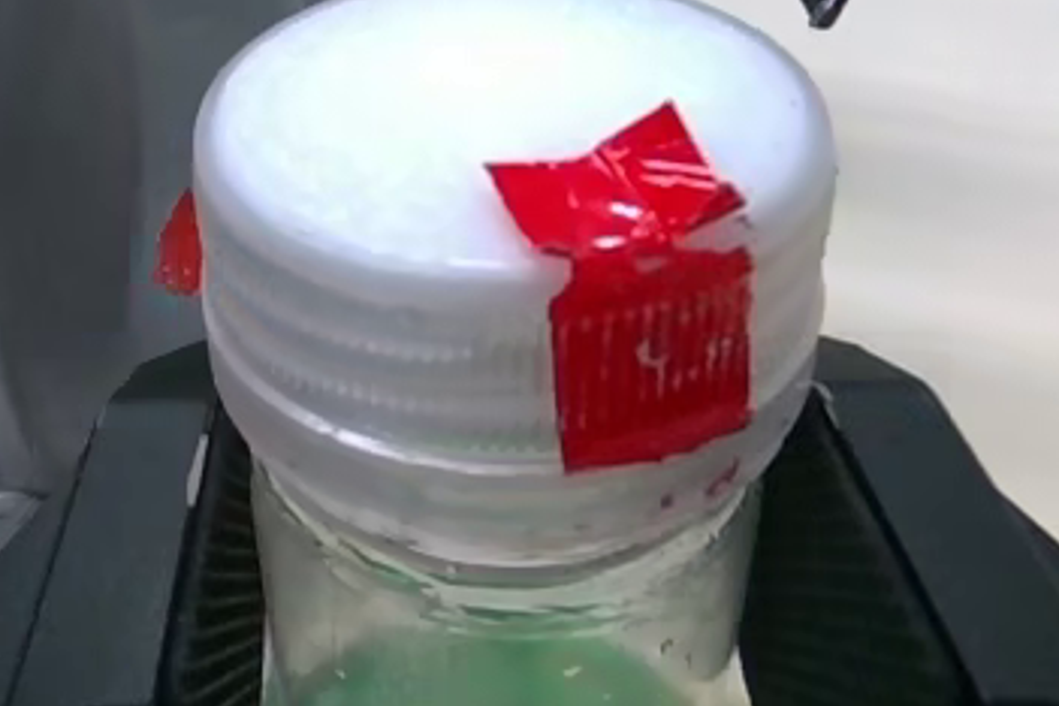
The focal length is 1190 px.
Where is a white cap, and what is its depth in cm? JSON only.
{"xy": [375, 285], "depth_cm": 5.7}
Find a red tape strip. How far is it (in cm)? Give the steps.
Position in the image: (650, 312)
Opposite edges: (606, 143), (683, 450)
Span in pixels = sqrt((683 - 606)**2 + (450 - 143)**2) = 317 px
Physical span ~ 1.6 cm
Depth = focal length * physical span / span in pixels = 1190 * 1.6 / 317 = 6.0 cm
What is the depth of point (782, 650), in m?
0.076
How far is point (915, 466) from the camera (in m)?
0.066
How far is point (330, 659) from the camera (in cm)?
7.8
